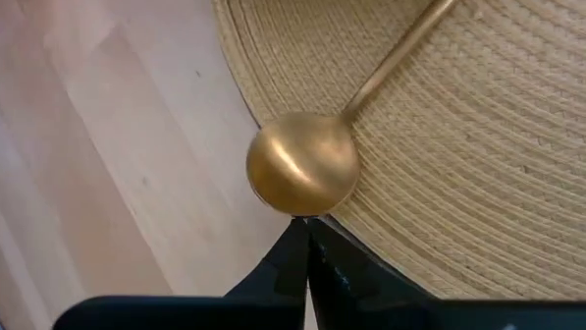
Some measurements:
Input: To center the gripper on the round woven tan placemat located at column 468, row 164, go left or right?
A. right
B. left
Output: A.
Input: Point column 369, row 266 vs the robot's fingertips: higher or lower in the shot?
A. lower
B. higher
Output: A.
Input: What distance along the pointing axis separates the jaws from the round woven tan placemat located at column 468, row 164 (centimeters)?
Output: 0.7 cm.
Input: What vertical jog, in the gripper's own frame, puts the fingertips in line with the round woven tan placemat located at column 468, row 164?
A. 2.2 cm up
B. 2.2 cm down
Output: A.
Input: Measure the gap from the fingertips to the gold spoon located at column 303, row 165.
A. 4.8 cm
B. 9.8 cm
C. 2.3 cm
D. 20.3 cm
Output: C.
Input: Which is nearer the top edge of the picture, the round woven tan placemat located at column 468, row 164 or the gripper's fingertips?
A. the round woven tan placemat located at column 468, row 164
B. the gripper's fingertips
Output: A.
